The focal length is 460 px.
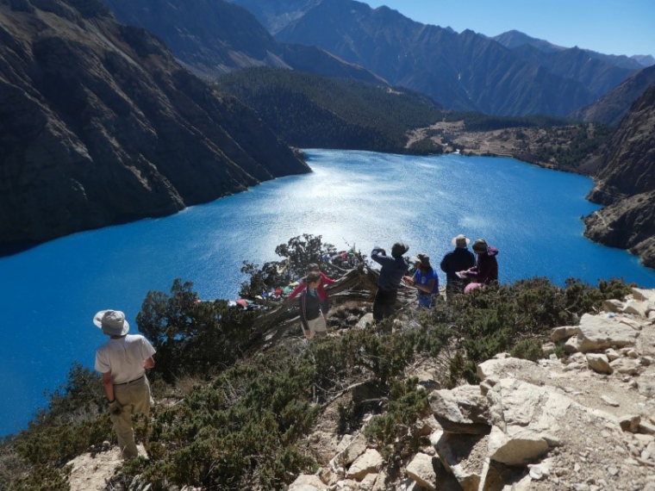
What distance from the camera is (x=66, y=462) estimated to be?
549 cm

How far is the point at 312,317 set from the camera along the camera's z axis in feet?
24.2

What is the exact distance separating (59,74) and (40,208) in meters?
15.7

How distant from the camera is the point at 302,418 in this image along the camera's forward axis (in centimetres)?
455

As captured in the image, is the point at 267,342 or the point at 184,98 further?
the point at 184,98

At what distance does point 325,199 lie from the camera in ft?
167

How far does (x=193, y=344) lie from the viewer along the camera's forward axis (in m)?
9.93

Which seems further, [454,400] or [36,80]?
[36,80]

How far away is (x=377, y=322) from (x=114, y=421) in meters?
4.01

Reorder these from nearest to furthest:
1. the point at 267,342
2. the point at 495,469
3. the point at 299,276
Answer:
the point at 495,469
the point at 267,342
the point at 299,276

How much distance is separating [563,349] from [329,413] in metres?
2.52

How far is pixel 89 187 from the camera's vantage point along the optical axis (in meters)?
41.6

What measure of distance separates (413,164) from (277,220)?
43417 millimetres

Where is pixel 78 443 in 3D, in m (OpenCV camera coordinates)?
(-3.03, 2.41, 5.57)

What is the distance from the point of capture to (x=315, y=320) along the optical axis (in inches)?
293

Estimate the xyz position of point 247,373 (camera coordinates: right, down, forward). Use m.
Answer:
(-1.06, 1.71, 6.10)

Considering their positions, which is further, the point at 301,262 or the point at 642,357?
the point at 301,262

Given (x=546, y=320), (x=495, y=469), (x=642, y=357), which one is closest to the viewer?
(x=495, y=469)

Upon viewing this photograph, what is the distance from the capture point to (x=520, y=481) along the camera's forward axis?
8.40ft

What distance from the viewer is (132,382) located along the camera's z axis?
4.84 meters

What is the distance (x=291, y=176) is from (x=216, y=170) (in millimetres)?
14410

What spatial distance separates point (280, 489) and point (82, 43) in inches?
2219

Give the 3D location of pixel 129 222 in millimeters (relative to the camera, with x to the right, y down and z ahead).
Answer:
(-18499, -2136, 42719)
